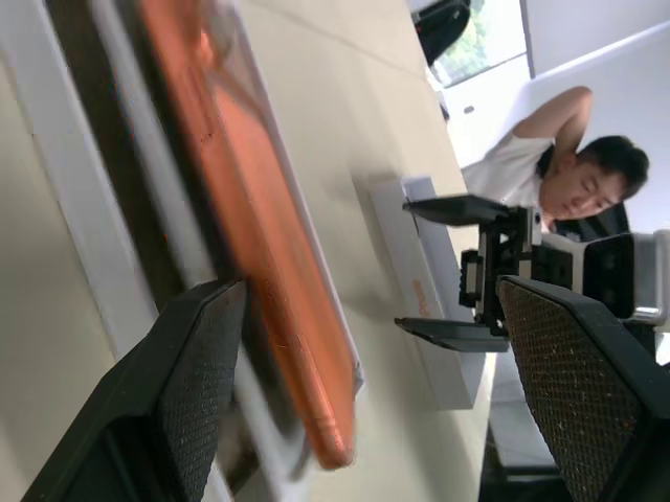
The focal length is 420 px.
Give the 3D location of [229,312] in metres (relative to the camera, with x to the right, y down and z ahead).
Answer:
(-0.023, 0.013, 0.088)

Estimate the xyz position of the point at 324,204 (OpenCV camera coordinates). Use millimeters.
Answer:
(-8, -32, 272)

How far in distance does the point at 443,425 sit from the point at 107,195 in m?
0.318

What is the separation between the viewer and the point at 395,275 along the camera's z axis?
337mm

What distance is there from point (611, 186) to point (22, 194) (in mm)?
1124

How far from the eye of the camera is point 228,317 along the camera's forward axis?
87 millimetres

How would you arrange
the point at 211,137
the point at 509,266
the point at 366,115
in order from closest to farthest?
the point at 211,137 → the point at 509,266 → the point at 366,115

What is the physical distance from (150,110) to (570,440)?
124 millimetres

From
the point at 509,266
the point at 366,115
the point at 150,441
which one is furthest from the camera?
the point at 366,115

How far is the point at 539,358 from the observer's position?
3.27 inches

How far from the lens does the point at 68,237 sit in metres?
0.116

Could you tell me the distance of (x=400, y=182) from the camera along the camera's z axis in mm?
339

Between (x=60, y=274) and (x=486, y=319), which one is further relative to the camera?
(x=486, y=319)

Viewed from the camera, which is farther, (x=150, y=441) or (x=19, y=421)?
(x=19, y=421)

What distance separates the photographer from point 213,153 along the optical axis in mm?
99

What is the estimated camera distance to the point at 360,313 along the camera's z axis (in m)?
0.271

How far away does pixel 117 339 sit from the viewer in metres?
0.114

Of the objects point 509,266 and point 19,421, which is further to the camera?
point 509,266

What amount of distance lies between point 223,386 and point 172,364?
2.5cm

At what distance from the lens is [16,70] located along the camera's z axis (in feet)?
0.363

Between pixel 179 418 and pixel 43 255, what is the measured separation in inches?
3.08

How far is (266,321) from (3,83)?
0.097 metres

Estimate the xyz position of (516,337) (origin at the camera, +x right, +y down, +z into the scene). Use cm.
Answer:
(4.3, 2.0, 9.7)
